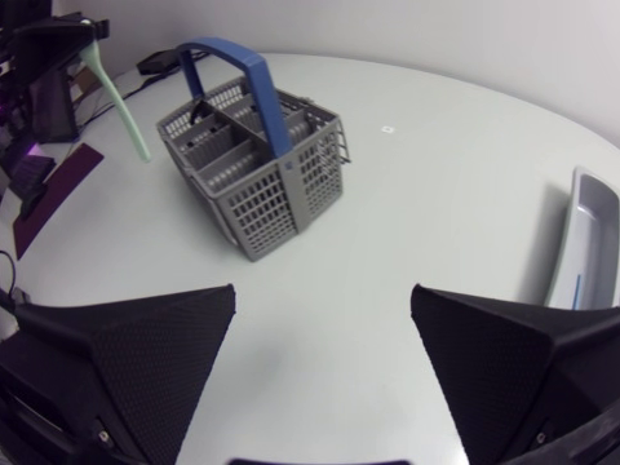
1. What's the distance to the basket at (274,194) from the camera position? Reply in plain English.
Relative to the camera, the basket at (274,194) sits at a depth of 279 millimeters.
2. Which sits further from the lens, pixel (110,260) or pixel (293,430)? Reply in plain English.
Of pixel (293,430) and pixel (110,260), the more distant from the viewpoint is pixel (110,260).
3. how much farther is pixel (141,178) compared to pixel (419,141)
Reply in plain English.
Relative to pixel (419,141), pixel (141,178) is further back by 68 millimeters.
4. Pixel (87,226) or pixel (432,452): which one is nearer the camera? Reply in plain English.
Looking at pixel (87,226) and pixel (432,452), the camera sits closer to pixel (432,452).
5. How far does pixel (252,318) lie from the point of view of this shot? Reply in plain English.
In camera coordinates, pixel (252,318) has a depth of 294 millimeters.
